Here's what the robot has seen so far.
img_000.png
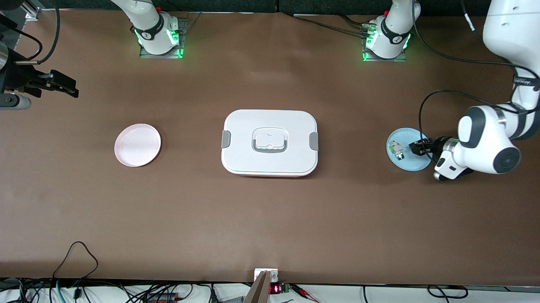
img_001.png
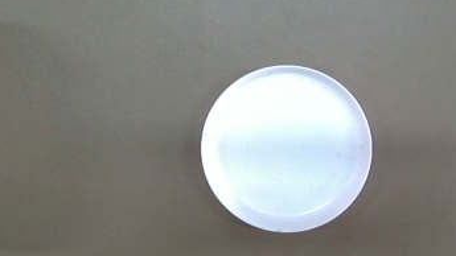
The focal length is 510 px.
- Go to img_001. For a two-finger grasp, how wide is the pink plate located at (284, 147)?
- approximately 7.3 inches
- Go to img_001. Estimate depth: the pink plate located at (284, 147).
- approximately 22.4 inches
